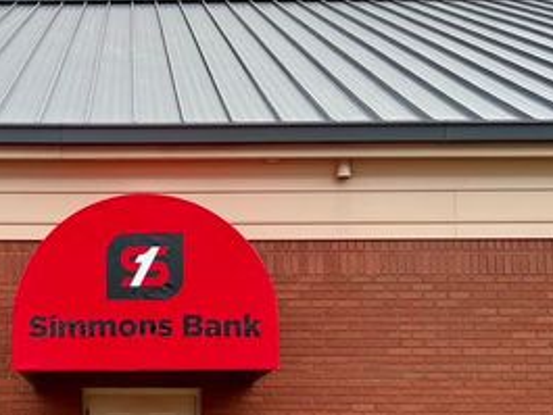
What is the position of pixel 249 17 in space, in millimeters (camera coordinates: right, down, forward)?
(-468, -2937, 14587)

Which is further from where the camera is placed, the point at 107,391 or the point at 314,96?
the point at 314,96

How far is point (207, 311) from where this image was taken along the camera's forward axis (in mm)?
6903

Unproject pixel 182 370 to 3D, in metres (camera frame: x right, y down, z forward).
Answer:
(-0.71, 1.24, 6.81)

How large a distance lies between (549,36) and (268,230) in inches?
270

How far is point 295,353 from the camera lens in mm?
8091

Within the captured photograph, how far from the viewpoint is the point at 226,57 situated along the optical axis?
1159cm

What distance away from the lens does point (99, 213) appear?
23.2 feet

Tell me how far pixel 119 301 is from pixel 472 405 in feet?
11.1

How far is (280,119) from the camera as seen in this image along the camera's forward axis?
835cm

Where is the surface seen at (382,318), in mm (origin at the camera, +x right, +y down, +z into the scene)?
(938, 1001, 8296)

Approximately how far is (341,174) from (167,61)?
3777 millimetres

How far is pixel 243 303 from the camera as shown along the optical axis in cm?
696

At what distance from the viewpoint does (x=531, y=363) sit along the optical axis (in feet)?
27.4

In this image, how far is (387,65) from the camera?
1101 cm

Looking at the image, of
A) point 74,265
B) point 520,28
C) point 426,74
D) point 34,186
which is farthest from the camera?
point 520,28

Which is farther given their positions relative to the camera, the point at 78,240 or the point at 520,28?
the point at 520,28

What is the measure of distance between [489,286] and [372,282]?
1.04 m

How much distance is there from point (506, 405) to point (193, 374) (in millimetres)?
2764

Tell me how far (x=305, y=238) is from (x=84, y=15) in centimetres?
776

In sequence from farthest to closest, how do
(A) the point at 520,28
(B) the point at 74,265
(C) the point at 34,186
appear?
(A) the point at 520,28
(C) the point at 34,186
(B) the point at 74,265

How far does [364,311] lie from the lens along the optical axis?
8.29 m
